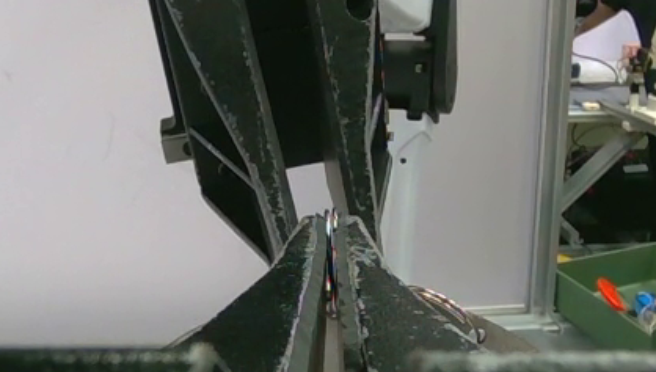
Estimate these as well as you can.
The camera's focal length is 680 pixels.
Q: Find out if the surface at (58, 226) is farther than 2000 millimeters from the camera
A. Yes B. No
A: B. No
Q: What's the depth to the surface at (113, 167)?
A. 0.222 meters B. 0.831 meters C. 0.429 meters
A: B. 0.831 meters
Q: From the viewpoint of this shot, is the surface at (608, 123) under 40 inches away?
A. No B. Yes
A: A. No
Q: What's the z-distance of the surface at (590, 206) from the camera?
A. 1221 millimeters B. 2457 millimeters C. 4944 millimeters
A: B. 2457 millimeters
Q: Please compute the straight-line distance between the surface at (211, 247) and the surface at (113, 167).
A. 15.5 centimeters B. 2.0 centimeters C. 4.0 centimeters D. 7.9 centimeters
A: A. 15.5 centimeters
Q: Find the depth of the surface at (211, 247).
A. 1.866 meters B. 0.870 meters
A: B. 0.870 meters
